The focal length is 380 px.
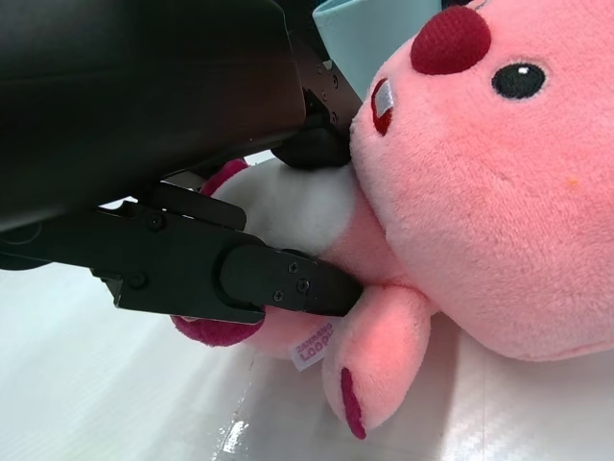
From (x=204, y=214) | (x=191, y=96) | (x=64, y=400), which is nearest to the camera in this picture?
(x=191, y=96)

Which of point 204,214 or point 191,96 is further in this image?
point 204,214

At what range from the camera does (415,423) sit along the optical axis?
0.125m

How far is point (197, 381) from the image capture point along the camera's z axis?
17.6 centimetres

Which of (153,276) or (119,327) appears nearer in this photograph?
(153,276)

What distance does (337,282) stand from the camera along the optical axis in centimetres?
11.5

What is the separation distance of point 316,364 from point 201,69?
12.5cm

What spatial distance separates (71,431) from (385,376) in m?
0.166

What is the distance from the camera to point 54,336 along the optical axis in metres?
0.253

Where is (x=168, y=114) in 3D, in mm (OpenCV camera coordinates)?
(-25, -20, 65)

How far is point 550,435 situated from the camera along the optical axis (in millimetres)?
109

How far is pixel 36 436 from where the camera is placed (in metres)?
0.186

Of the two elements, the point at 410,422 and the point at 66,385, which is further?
the point at 66,385

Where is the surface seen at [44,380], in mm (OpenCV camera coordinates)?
(-155, 87, 219)

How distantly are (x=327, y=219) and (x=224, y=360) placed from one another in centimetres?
10.3

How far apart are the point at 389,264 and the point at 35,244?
8.8 cm

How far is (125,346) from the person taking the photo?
21.6 centimetres

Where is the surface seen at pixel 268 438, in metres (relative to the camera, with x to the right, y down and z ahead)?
(-0.016, 0.078, 0.141)

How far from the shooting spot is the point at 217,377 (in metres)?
0.173

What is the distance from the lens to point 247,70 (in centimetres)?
7.5

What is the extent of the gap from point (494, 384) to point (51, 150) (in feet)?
0.446

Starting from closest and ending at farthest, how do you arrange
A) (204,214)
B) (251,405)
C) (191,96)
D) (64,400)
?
1. (191,96)
2. (204,214)
3. (251,405)
4. (64,400)

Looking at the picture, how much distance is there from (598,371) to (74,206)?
0.147m
